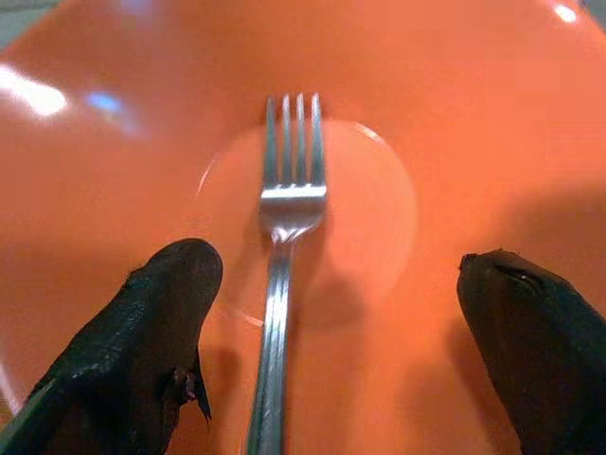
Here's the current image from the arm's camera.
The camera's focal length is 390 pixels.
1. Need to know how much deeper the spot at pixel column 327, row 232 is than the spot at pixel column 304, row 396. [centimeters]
3
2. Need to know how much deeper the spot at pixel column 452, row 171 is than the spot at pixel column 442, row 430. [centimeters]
4
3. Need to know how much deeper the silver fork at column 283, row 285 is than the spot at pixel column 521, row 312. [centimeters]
5
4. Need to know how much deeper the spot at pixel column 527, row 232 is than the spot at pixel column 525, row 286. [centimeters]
4
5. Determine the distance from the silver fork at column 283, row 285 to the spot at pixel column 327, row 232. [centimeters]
3
